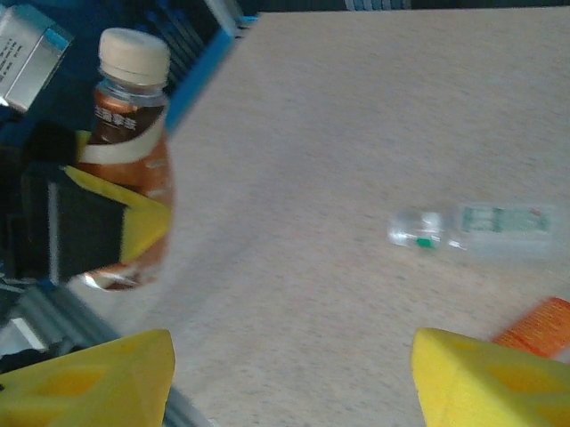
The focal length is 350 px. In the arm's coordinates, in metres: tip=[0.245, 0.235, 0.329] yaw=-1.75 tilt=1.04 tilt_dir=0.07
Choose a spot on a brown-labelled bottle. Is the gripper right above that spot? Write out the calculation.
Brown-labelled bottle: pixel (126, 151)
Where the gripper would land: (414, 401)
Error right in the picture ~ -0.105 m
Error up in the picture ~ 0.114 m
Picture right, in the arm's axes = (cos(yaw), sin(yaw)) = (cos(-1.75), sin(-1.75)) = (-0.178, -0.984)
Picture up, in the arm's axes = (-sin(yaw), cos(yaw)) = (0.984, -0.178)
Move = error right * picture right + error up * picture up = -0.105 * (-0.178, -0.984) + 0.114 * (0.984, -0.178) = (0.131, 0.083) m
Target = tip + move = (0.245, 0.235) + (0.131, 0.083) = (0.376, 0.318) m
Distance to move = sqrt(0.131**2 + 0.083**2) = 0.155 m
Lined up (within 0.02 m)? 0.155 >= 0.02, so no
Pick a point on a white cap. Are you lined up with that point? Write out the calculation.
White cap: pixel (135, 57)
Where the gripper would land: (414, 401)
Error right in the picture ~ -0.077 m
Error up in the picture ~ 0.143 m
Picture right, in the arm's axes = (cos(yaw), sin(yaw)) = (cos(-1.75), sin(-1.75)) = (-0.178, -0.984)
Picture up, in the arm's axes = (-sin(yaw), cos(yaw)) = (0.984, -0.178)
Move = error right * picture right + error up * picture up = -0.077 * (-0.178, -0.984) + 0.143 * (0.984, -0.178) = (0.154, 0.050) m
Target = tip + move = (0.245, 0.235) + (0.154, 0.050) = (0.399, 0.285) m
Distance to move = sqrt(0.154**2 + 0.050**2) = 0.162 m
Lined up (within 0.02 m)? 0.162 >= 0.02, so no
